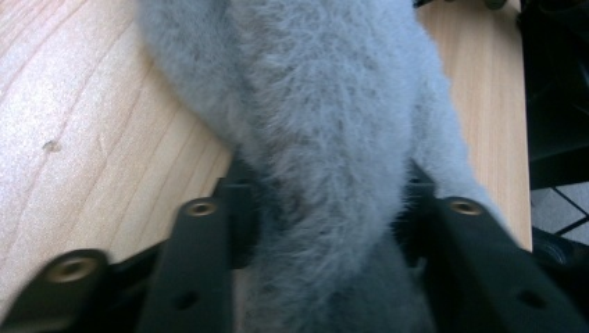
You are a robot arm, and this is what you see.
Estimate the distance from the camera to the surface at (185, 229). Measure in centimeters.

6.4

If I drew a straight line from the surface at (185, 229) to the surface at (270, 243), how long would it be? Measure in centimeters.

2.5

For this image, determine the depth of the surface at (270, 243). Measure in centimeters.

8.1

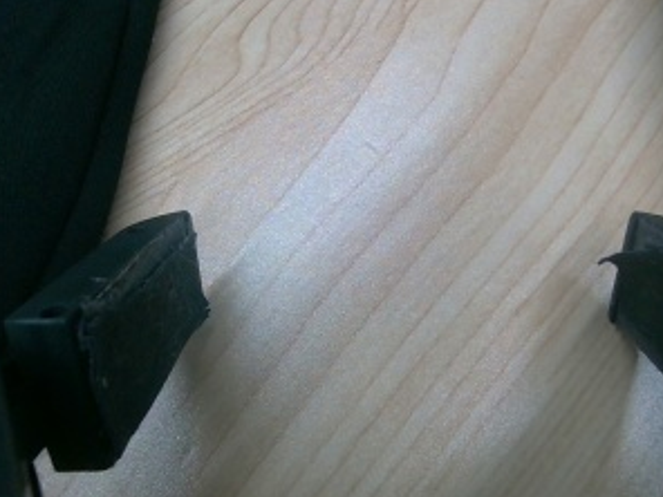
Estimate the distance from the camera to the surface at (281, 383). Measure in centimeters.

9.3

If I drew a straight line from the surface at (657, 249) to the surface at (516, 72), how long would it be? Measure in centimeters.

6.5

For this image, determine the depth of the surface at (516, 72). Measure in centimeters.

12.1

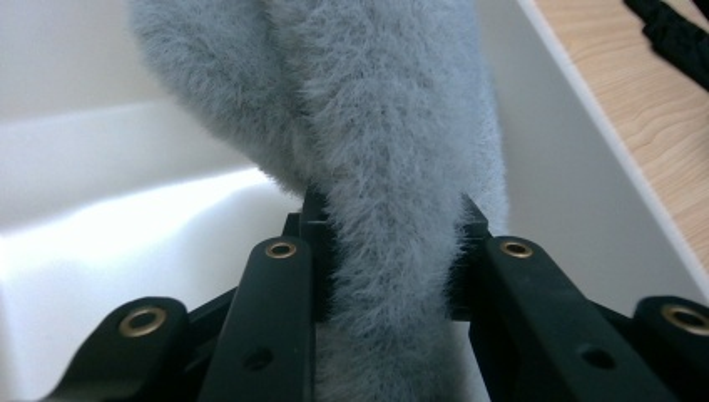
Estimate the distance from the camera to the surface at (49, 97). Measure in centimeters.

18.5

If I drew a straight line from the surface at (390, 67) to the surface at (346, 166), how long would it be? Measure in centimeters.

2.3

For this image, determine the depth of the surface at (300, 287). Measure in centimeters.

6.5

